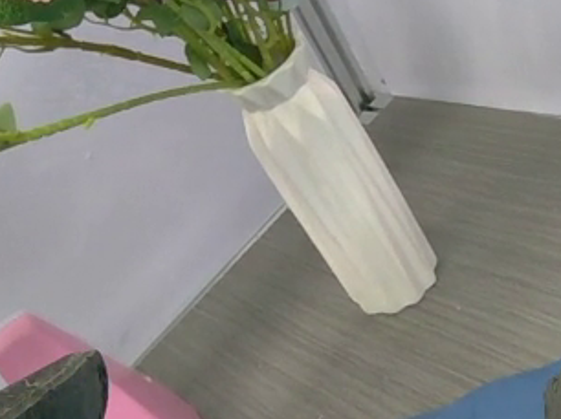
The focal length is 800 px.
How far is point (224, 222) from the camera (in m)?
0.910
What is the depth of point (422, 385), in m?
0.612
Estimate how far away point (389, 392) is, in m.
0.622
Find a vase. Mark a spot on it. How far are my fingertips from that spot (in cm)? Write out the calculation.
Where the fingertips would meet: pixel (319, 379), depth ≈ 14.9 cm
Vase: pixel (307, 136), depth ≈ 56.1 cm
Forward = object depth − fingertip depth = 56.1 − 14.9 = 41.2 cm
Right of the fingertips ≈ -1.8 cm
Down from the fingertips ≈ -12.6 cm
Distance = √(forward² + right² + down²) = √(41.2² + (-1.8)² + (-12.6)²) = 43.1 cm
